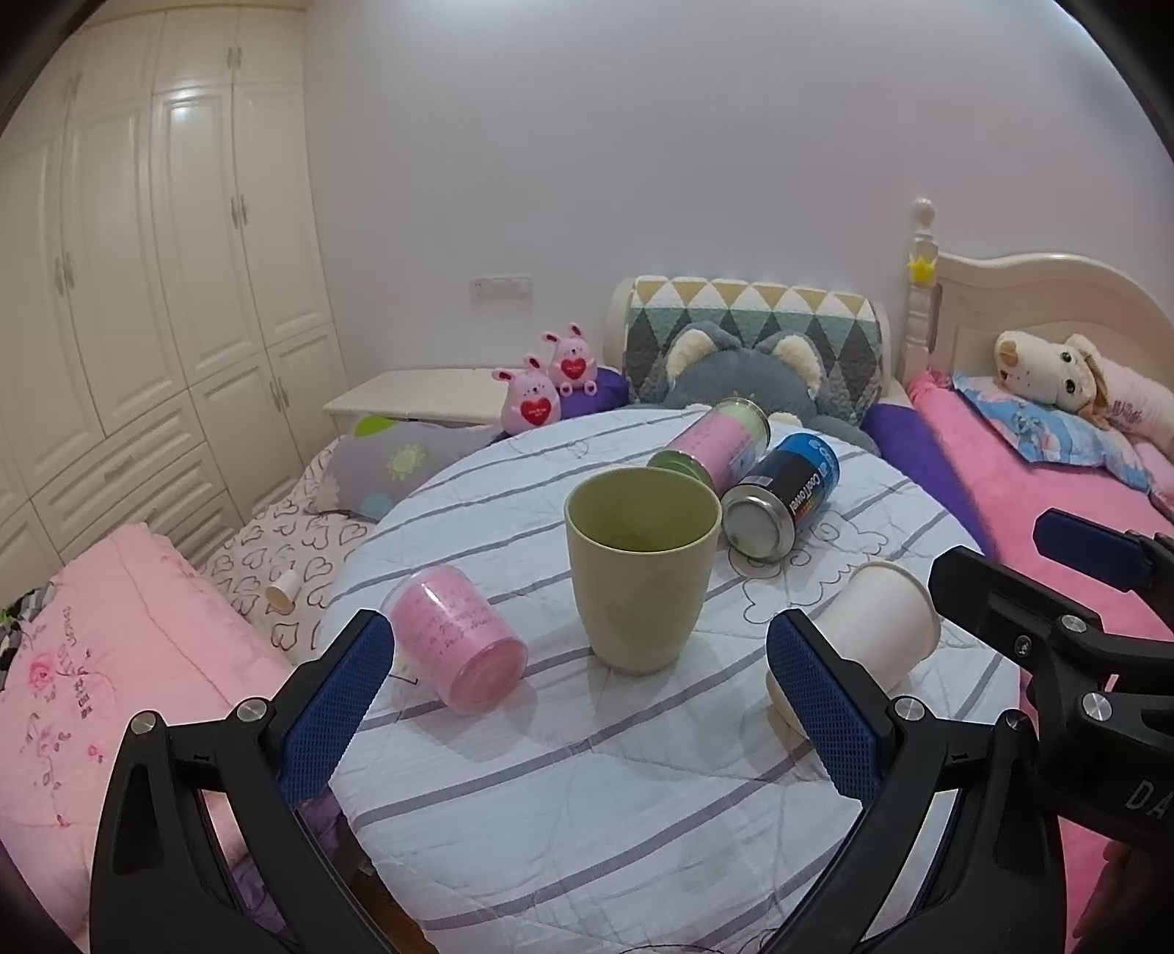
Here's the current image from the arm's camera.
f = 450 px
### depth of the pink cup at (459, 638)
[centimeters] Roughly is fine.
22 cm

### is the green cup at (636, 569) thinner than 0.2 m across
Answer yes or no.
Yes

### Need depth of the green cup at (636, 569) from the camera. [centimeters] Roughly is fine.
20 cm

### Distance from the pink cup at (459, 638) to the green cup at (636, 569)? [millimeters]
97 mm

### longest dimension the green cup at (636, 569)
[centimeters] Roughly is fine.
12 cm

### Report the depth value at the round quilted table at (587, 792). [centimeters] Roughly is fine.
18 cm

